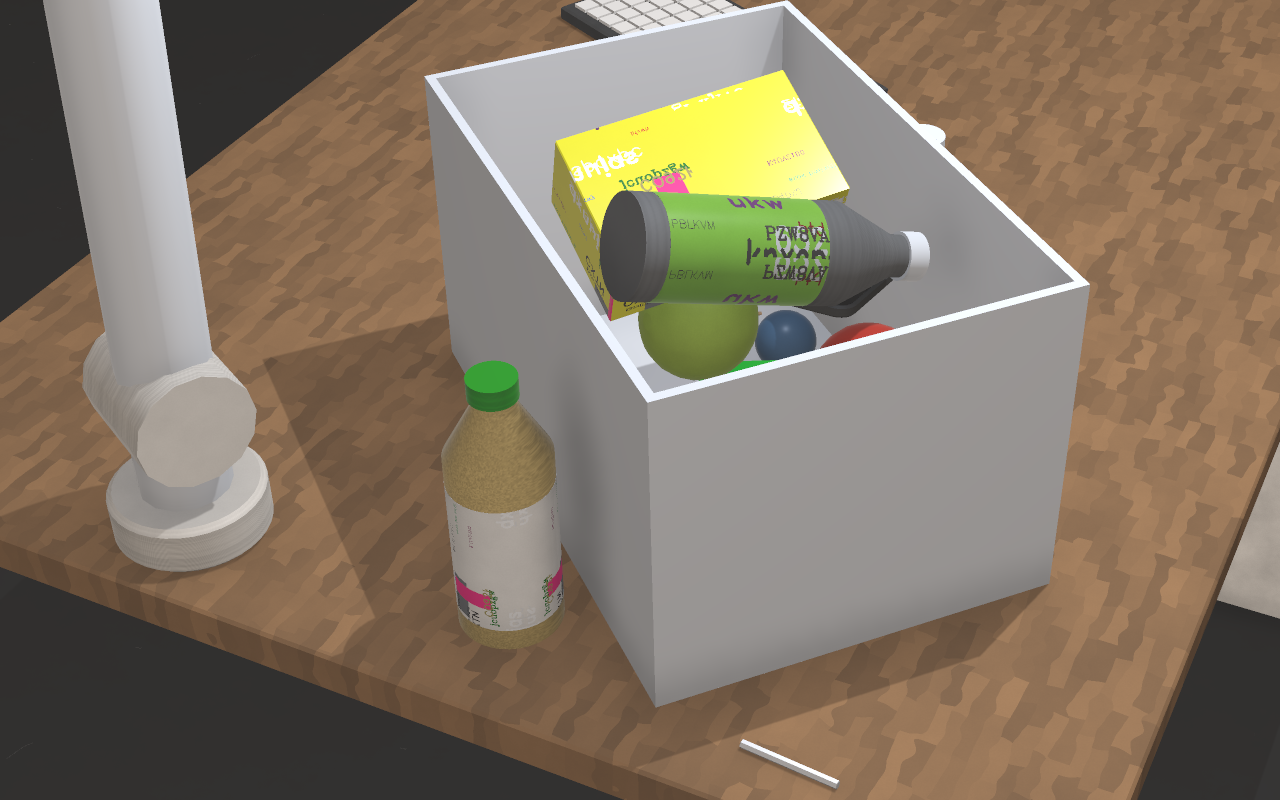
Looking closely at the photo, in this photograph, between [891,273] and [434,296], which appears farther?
[434,296]

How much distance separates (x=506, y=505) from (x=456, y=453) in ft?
0.132

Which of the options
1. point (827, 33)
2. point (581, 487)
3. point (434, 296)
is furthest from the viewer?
point (827, 33)

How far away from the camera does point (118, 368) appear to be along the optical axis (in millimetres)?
1177

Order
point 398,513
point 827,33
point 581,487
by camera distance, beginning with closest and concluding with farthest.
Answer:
1. point 581,487
2. point 398,513
3. point 827,33

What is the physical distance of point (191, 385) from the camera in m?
1.168

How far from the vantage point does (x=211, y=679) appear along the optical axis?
242.0 cm

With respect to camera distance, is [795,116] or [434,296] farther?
[434,296]

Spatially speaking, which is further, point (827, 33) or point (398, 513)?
point (827, 33)

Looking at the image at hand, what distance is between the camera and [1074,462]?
1303 mm

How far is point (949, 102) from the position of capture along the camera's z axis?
168.9cm

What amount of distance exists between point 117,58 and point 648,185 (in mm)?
319

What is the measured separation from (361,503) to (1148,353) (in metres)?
0.558

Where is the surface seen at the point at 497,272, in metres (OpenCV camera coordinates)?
(-0.088, -0.079, 1.232)

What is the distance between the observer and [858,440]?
107.8cm

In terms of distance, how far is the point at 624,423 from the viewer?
41.41 inches

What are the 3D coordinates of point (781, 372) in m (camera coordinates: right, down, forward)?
(0.073, -0.014, 1.027)

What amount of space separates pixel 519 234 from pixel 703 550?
221mm

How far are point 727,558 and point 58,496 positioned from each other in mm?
478

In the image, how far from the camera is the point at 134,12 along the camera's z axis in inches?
41.02

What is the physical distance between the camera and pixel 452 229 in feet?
4.330

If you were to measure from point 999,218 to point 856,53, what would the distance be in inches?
25.71

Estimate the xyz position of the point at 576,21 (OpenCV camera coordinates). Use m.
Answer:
(-0.058, -0.344, 1.808)
